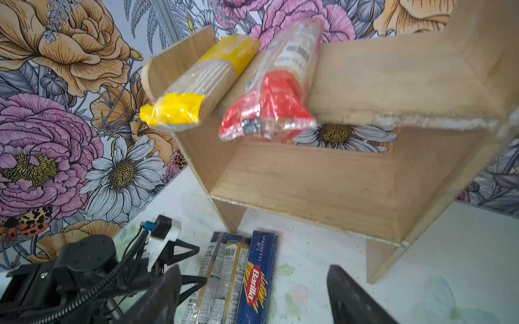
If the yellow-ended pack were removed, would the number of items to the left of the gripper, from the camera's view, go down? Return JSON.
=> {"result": "yes"}
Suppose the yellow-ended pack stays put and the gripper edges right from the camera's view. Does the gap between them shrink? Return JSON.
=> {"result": "no"}
